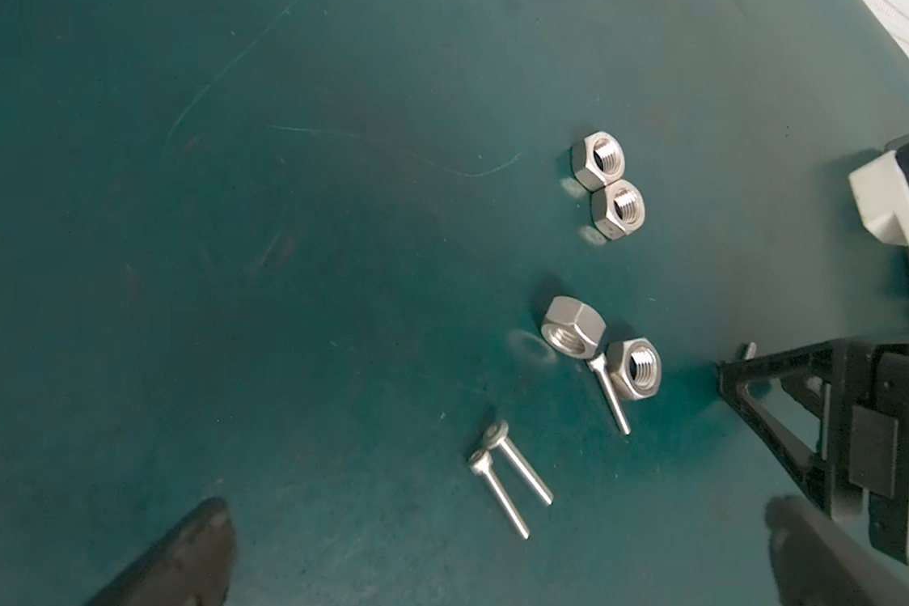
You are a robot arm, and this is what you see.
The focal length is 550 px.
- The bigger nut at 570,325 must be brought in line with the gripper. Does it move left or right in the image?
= left
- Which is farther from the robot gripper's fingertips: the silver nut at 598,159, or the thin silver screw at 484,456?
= silver nut
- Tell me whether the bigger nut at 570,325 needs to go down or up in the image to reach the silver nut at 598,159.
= up
